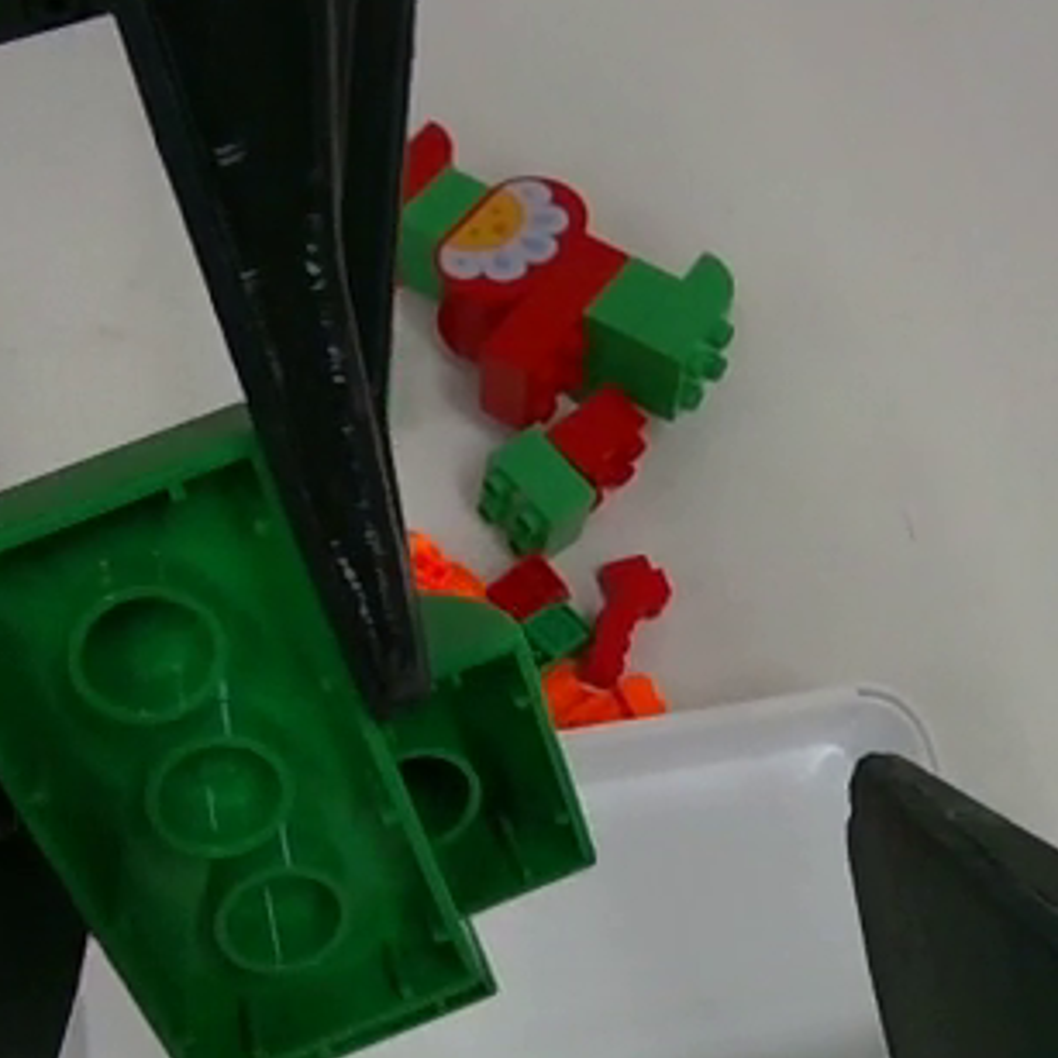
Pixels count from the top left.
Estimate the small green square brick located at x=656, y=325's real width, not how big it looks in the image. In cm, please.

about 4.7 centimetres

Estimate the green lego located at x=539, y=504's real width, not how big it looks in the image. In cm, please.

about 3.4 centimetres

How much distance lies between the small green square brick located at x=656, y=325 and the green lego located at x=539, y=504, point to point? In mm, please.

about 71 millimetres

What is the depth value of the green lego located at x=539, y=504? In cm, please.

about 43.0 centimetres

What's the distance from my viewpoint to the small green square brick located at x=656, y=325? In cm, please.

about 44.1 centimetres

